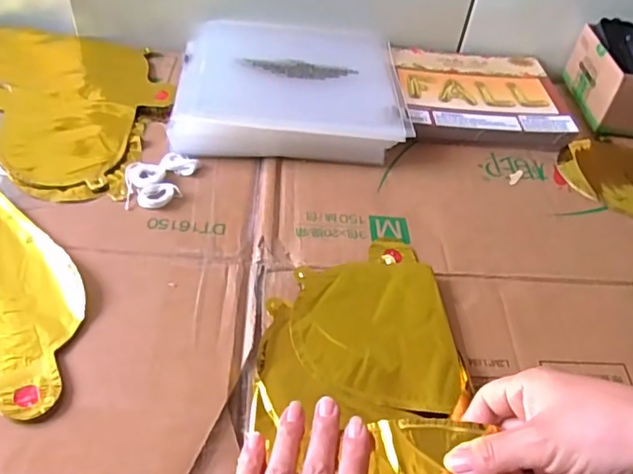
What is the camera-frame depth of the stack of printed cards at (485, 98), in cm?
63.4
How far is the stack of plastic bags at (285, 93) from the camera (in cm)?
60.4
